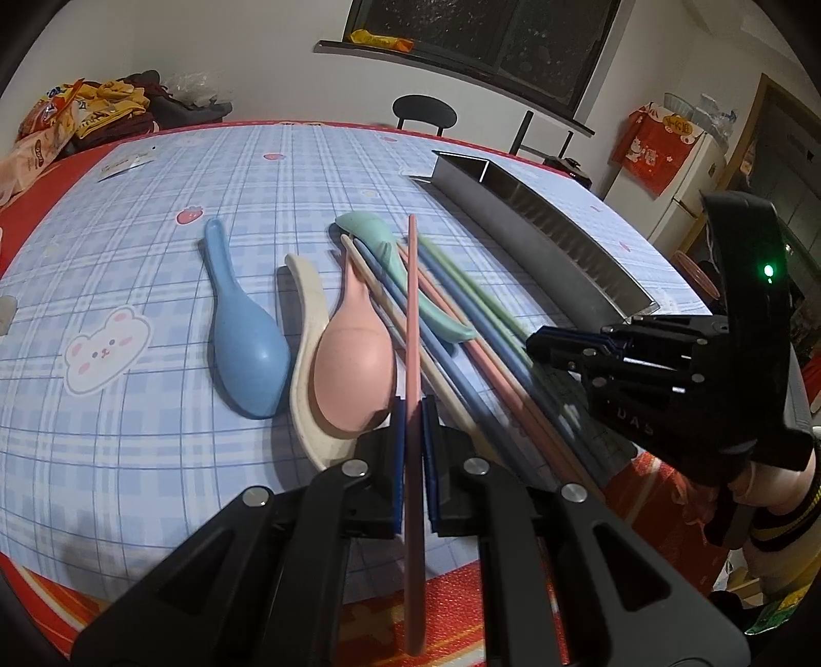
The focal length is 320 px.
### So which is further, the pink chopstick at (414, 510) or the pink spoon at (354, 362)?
pink spoon

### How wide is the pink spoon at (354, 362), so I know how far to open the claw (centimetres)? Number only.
3.4

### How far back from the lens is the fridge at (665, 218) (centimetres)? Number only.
129.8

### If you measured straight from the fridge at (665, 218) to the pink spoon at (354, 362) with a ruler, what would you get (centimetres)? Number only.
200.8

